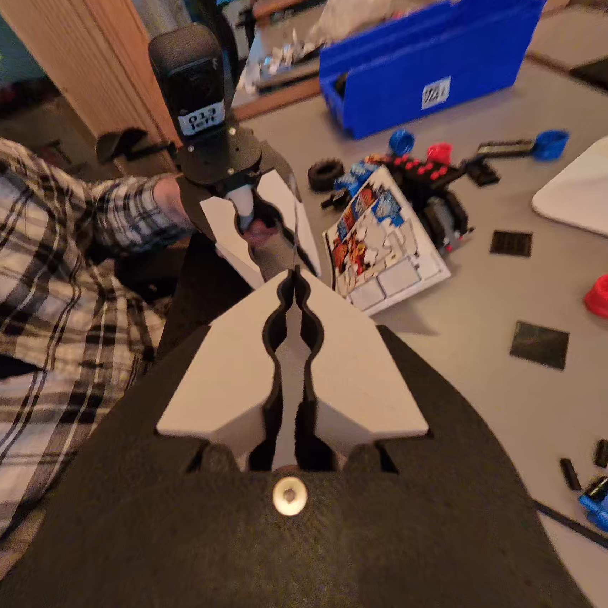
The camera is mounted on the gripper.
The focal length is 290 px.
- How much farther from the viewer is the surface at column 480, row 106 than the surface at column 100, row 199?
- 70 mm, approximately.
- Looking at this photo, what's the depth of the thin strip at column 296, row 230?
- About 231 mm.
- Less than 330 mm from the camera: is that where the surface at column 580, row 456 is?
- yes
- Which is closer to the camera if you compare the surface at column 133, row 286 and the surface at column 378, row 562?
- The surface at column 378, row 562 is in front.
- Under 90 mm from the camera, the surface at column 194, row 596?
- yes
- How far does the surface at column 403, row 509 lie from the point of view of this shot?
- The camera is 49 mm from the surface at column 403, row 509.
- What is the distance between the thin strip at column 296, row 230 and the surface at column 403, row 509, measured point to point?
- About 206 mm apart.
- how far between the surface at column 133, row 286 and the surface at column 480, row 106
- It's about 685 mm.
